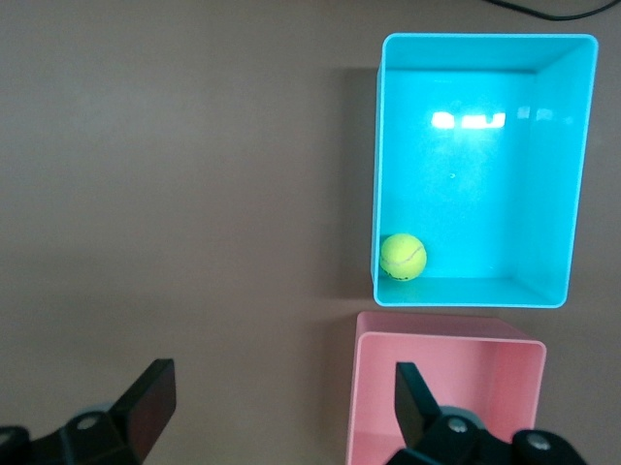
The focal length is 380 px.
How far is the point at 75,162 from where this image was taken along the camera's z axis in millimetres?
543

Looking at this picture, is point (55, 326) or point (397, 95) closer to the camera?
point (397, 95)

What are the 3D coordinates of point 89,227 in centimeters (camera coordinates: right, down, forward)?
(-33.4, -1.0, 55.8)

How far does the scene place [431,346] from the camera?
1.895ft

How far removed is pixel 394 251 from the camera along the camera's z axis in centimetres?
51.2

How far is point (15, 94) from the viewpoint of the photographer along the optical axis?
528 millimetres

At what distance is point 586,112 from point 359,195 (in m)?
0.29

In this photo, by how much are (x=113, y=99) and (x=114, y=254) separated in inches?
8.88

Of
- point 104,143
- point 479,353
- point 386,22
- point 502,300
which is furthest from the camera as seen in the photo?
point 479,353

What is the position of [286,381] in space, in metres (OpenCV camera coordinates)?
(-0.041, 0.234, 0.595)

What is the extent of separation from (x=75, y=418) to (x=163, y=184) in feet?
1.58

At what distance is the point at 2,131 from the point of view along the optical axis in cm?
53.7

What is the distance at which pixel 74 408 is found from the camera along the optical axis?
608mm

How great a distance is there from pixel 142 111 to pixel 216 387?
43.5 cm

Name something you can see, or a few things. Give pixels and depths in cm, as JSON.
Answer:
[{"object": "ball", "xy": [404, 257], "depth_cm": 50.7}]

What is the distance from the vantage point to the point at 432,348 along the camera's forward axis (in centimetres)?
57.8

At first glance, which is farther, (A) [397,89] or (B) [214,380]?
(B) [214,380]

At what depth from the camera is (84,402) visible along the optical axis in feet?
1.99
